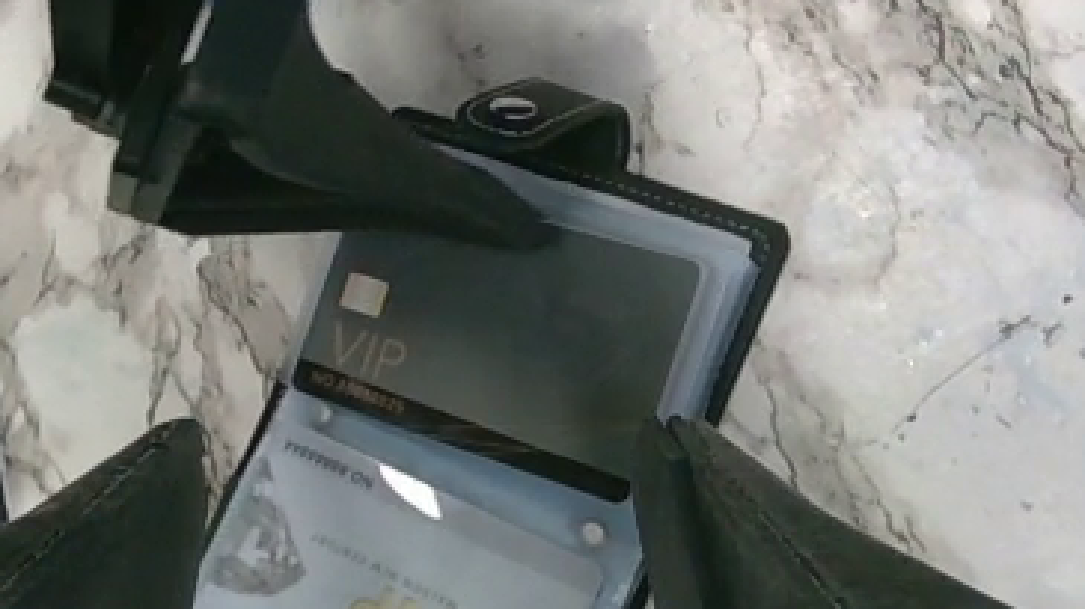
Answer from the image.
The dark card at (518,357) measures 5 cm across.
From the lens, the black card holder at (533,126) is about 24 cm away.
